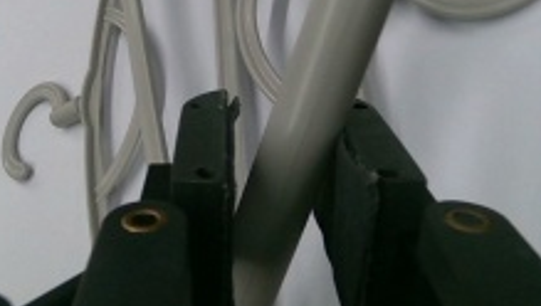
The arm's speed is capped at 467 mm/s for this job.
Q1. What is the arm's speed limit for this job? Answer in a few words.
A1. 467 mm/s

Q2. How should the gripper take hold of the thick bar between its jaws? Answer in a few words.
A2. Close both jaws evenly around it

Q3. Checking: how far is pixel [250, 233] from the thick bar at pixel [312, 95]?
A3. Approx. 1.1 inches.

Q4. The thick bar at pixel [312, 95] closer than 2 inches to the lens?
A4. Nope.

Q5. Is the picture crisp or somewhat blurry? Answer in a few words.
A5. Somewhat blurry

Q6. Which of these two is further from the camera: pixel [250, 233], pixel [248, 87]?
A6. Pixel [248, 87].

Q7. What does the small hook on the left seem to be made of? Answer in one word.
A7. Plastic

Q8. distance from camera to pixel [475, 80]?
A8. Approx. 8.0 inches.

